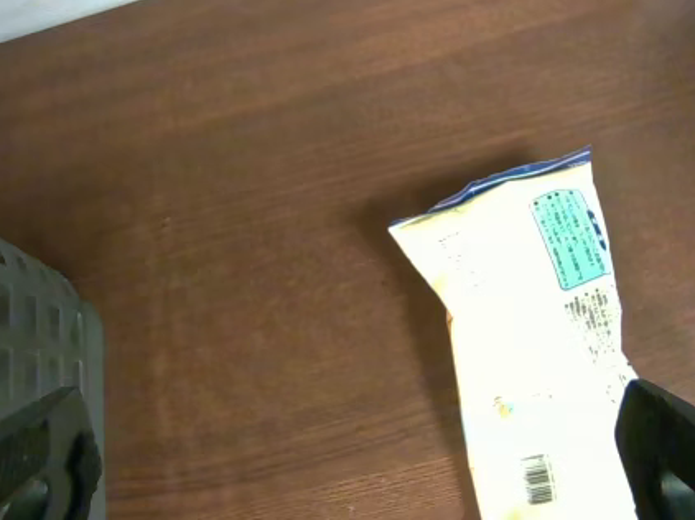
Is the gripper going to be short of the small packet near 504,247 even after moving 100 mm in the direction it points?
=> Yes
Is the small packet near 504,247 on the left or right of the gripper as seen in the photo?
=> That's right.
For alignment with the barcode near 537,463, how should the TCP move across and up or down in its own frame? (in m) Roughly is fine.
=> The alignment correction needed for the barcode near 537,463 in the end effector's frame is 0.10 m to the right and 0.19 m down.
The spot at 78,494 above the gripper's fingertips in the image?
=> No.
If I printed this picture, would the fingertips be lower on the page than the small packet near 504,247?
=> Yes.
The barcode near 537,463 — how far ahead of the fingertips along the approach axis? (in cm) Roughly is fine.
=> 14 cm from the fingertips.
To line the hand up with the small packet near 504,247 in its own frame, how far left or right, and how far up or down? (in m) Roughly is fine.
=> You'd move 0.09 m to the right and 0.08 m down.
